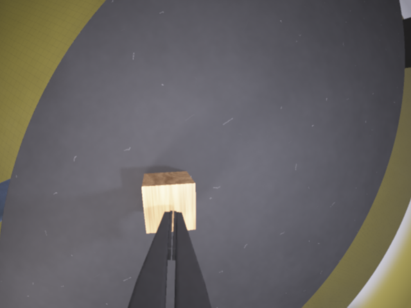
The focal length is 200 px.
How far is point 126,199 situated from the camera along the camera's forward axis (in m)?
0.175

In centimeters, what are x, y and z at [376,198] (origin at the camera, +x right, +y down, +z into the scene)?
(215.7, 53.9, 178.5)

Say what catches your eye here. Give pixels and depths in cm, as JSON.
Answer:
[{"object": "cube", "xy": [168, 198], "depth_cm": 14.5}]

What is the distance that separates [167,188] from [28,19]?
1.541 metres

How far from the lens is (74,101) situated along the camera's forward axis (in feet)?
0.491

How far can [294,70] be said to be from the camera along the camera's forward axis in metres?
0.203

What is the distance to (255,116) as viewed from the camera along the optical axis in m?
0.197

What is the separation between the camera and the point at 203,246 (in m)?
0.204

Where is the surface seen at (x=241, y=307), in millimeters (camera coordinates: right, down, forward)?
(63, 237, 241)

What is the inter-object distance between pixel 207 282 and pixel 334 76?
320 millimetres

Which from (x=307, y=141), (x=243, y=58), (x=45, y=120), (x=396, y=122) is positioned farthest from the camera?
(x=396, y=122)

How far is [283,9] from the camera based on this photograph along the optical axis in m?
0.189

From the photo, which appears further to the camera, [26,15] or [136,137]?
[26,15]

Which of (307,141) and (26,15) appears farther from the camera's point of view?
(26,15)

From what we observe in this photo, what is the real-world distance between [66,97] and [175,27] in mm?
123

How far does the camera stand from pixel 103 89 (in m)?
0.156

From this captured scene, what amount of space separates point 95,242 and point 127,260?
0.042 m

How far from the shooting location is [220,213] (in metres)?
0.203
